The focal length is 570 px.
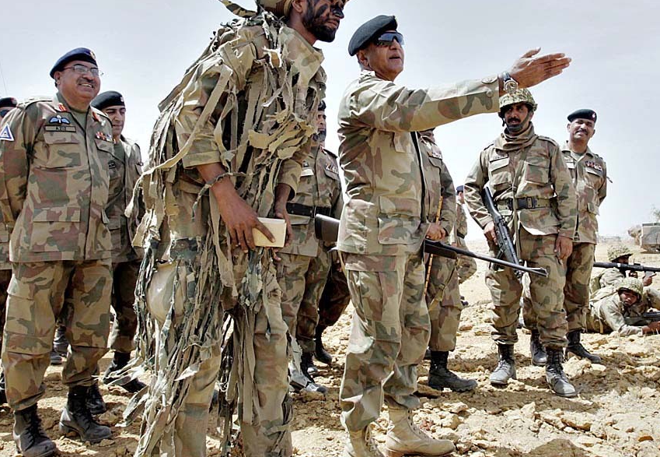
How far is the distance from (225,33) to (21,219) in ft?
5.87

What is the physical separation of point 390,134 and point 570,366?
3274 mm

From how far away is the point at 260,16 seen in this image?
8.24 ft

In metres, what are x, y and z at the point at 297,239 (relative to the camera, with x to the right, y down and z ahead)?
(-0.27, 0.09, 4.85)

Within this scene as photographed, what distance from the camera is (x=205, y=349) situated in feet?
7.49

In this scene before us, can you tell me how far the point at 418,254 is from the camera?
124 inches

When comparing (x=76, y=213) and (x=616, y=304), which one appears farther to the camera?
(x=616, y=304)

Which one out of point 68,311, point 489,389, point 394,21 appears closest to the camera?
point 394,21

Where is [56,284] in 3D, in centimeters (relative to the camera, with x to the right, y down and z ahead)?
(-159, 33, 342)

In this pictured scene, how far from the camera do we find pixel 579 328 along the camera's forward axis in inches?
214

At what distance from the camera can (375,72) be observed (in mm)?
3141

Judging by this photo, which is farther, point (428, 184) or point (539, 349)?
point (539, 349)

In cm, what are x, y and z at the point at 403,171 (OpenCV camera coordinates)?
(38, -29, 293)

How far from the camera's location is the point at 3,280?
4648 mm

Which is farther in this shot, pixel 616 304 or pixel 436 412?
pixel 616 304

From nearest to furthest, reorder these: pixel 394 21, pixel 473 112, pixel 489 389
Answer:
pixel 473 112 < pixel 394 21 < pixel 489 389

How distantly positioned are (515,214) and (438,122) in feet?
9.03

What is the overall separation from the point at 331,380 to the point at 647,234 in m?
16.5

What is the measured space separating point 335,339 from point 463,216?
212 centimetres

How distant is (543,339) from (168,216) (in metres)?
3.37

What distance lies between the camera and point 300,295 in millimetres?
4873

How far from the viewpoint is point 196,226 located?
2340mm

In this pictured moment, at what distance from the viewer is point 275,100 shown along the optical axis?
2.43m
